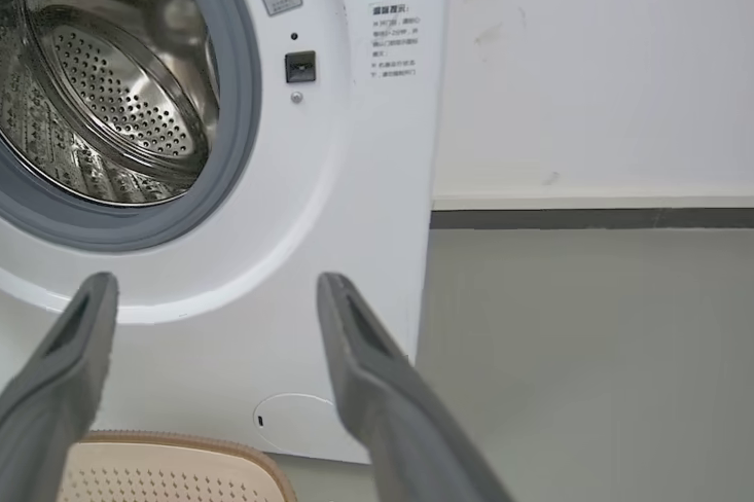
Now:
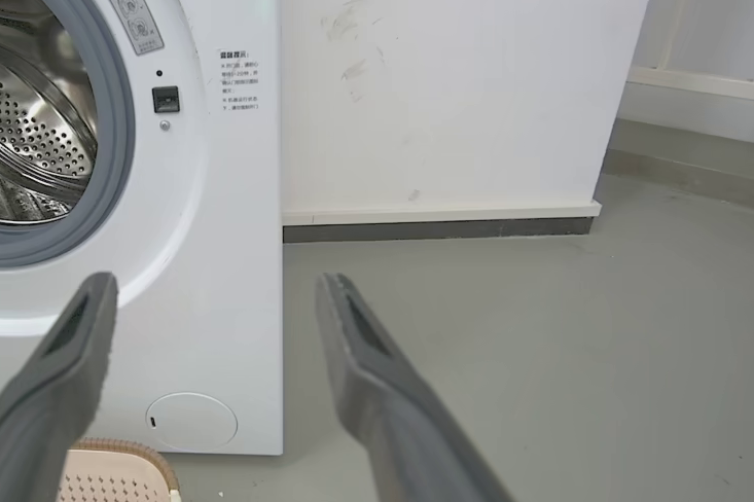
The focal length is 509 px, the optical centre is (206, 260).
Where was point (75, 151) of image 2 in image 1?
[177, 130]
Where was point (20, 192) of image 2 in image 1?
[121, 173]
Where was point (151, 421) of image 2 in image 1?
[259, 420]
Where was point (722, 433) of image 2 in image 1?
out of view
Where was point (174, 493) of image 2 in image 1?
[290, 501]
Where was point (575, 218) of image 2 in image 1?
[751, 209]
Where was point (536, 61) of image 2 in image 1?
[715, 20]
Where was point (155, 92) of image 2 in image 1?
[288, 58]
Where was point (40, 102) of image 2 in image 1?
[144, 79]
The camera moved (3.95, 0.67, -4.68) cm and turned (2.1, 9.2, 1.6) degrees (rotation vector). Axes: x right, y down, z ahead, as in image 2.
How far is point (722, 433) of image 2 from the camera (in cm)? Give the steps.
In image 1: out of view, so can't triangulate
Depth by eye: about 63.9 cm
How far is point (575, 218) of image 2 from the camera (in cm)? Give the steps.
In image 1: (751, 209)
Lens distortion: too large to triangulate
Depth by eye: about 105.0 cm
